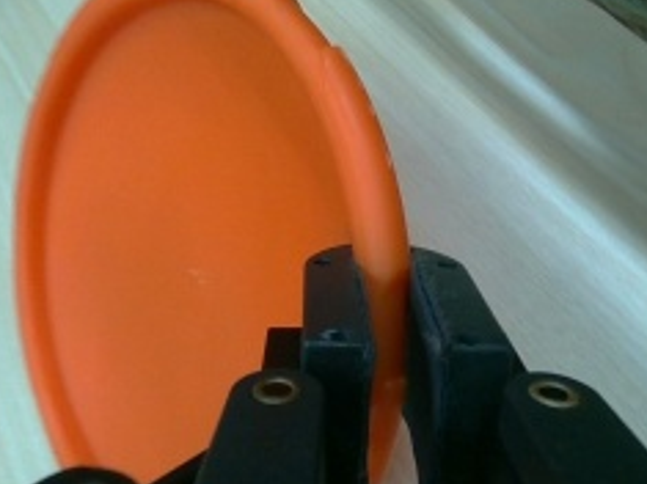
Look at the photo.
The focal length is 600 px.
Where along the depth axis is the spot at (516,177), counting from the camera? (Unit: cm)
16.8 cm

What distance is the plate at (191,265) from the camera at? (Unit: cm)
16.1 cm

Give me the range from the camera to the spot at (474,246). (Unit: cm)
16.5 cm

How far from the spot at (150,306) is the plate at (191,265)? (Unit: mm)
20 mm

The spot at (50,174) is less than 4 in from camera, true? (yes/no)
No

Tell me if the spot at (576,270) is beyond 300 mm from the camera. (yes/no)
No

